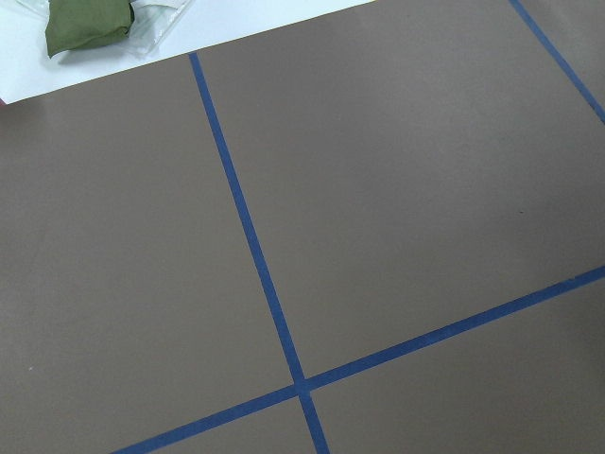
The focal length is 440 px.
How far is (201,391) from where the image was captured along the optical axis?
375mm

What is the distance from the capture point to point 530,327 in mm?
387

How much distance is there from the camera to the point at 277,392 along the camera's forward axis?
37.3 centimetres

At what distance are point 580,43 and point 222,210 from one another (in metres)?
0.46

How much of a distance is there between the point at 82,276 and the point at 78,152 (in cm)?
14.3

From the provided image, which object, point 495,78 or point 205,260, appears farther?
point 495,78

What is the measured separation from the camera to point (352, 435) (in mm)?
358

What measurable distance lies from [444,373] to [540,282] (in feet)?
0.41

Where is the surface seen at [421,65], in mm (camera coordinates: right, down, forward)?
(137, -190, 510)

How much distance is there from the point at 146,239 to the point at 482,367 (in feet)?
1.08

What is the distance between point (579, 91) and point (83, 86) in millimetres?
565

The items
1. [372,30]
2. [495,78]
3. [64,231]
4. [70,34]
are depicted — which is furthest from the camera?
[70,34]

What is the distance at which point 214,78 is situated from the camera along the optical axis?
50.9 centimetres

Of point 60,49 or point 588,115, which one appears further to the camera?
point 60,49

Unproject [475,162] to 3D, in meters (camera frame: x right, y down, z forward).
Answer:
(0.179, -0.070, 0.457)

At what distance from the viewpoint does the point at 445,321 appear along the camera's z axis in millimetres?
391

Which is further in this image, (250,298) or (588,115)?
(588,115)

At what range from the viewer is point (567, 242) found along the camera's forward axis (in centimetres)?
41.8

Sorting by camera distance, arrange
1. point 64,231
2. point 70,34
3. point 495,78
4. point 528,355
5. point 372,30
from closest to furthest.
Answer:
point 528,355
point 64,231
point 495,78
point 372,30
point 70,34

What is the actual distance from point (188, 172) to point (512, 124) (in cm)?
35.1

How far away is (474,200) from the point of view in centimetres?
44.0

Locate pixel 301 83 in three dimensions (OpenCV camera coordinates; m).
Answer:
(-0.002, -0.167, 0.503)

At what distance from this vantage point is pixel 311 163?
462mm
